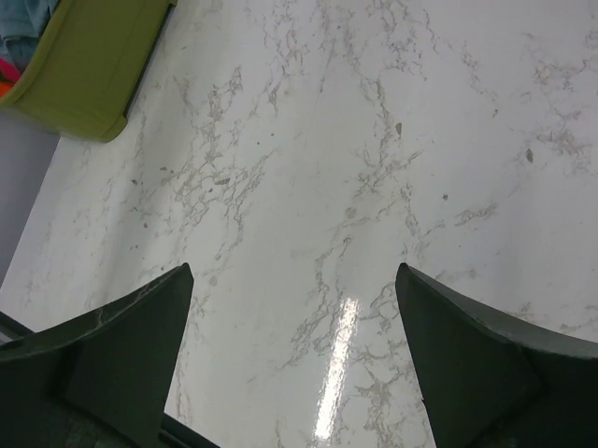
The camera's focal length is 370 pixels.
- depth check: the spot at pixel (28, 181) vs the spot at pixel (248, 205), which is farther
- the spot at pixel (28, 181)
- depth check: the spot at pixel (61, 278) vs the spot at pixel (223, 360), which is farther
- the spot at pixel (61, 278)
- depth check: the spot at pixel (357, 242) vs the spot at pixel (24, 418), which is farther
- the spot at pixel (357, 242)
